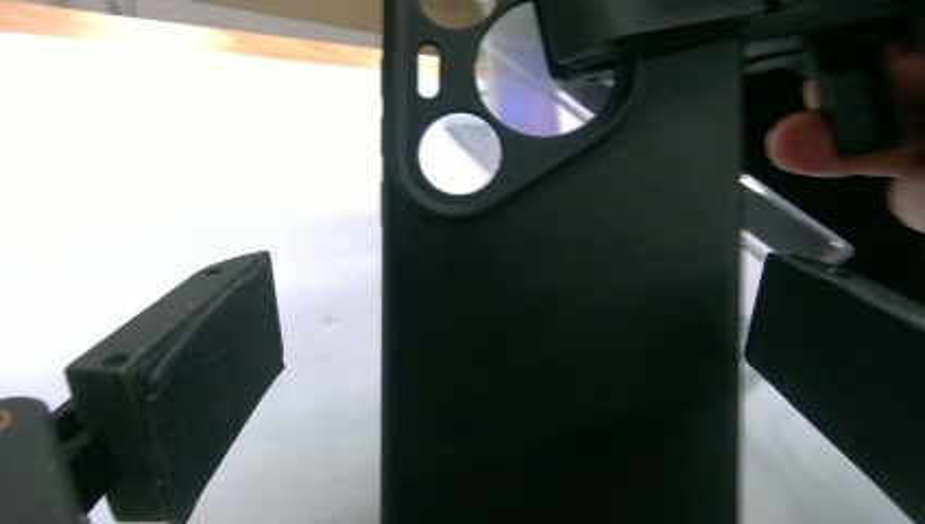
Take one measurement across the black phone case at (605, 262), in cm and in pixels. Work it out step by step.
True size ≈ 7.6 cm
Edges: (385, 262), (738, 262)
Size in the image = 738 - 385 = 353 px
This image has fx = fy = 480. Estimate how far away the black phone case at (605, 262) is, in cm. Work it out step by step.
Distance = focal length · true size / size in the image = 480 · 7.6 / 353 = 10.3 cm
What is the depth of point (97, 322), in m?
0.16
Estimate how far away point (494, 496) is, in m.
0.10
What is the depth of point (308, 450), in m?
0.15
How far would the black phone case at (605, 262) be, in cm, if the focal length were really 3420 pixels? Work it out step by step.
Distance = focal length · true size / size in the image = 3420 · 7.6 / 353 = 73.6 cm
